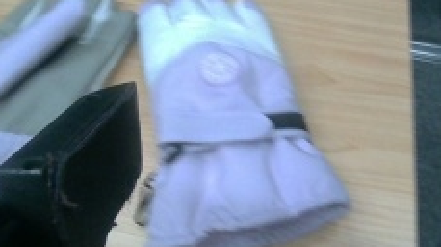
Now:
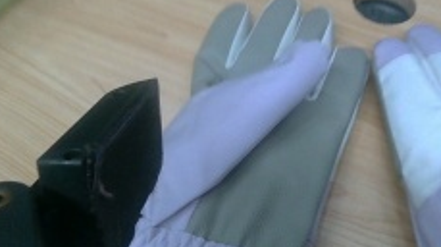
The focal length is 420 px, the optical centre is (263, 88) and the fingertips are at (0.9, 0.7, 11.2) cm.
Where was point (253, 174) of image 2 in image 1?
[28, 90]
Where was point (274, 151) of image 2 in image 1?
[47, 75]
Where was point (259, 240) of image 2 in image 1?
[23, 126]
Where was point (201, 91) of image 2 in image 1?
out of view
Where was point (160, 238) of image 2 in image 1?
out of view
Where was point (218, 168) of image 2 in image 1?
out of view
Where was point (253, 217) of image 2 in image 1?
[20, 114]
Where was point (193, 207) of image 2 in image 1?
out of view
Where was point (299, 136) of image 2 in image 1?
[69, 64]
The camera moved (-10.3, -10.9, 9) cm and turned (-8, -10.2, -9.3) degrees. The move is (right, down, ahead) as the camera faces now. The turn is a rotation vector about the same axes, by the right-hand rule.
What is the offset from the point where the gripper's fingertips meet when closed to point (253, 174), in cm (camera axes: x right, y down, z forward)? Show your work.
In image 1: (28, 90)
Lens distortion: small
Without the rotation = (28, 90) rotated by (8, 10.2, 9.3) degrees = (122, 3)
Parallax in y = 3 - 174 = -171 px
Pixels from centre = 3 - 88 = -85 px
Depth = (focal length × move down - pixels from centre × move ahead) / parallax = (420 × (-10.9) - (-85) × 9) / (-171) = (-4578 - (-765)) / (-171) = -3813 / (-171) = 22.3 cm
Right of the camera = (x - centre x) × depth / focal length = (253 - 263) × 22.3 / 420 = -0.5 cm
Down from the camera = (y - centre y) × depth / focal length = (174 - 88) × 22.3 / 420 = 4.6 cm
From the fingertips = (right, down, depth) - fingertips = (-0.5, 4.6, 22.3) - (0.9, 0.7, 11.2) = (-1.4, 3.9, 11.1) cm
Between the fingers? no
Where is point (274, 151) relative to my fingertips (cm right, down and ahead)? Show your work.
In image 1: (47, 75)
Lens distortion: small
Without the rotation = (47, 75) rotated by (8, 10.2, 9.3) degrees = (140, -9)
Parallax in y = -9 - 151 = -160 px
Pixels from centre = -9 - 88 = -97 px
Depth = (focal length × move down - pixels from centre × move ahead) / parallax = (420 × (-10.9) - (-97) × 9) / (-160) = (-4578 - (-873)) / (-160) = -3705 / (-160) = 23.2 cm
Right of the camera = (x - centre x) × depth / focal length = (274 - 263) × 23.2 / 420 = 0.6 cm
Down from the camera = (y - centre y) × depth / focal length = (151 - 88) × 23.2 / 420 = 3.5 cm
From the fingertips = (right, down, depth) - fingertips = (0.6, 3.5, 23.2) - (0.9, 0.7, 11.2) = (-0.3, 2.8, 12.0) cm
Between the fingers? no
